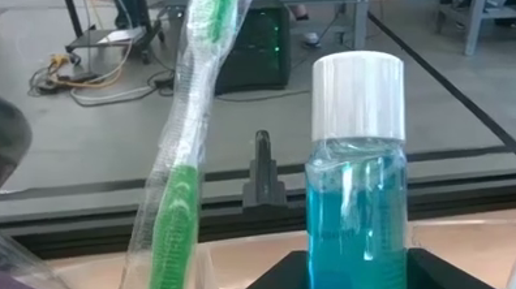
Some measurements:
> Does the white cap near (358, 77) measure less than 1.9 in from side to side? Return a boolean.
True
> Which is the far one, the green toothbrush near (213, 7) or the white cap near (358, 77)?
green toothbrush
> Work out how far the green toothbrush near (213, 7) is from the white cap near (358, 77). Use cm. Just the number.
5.5
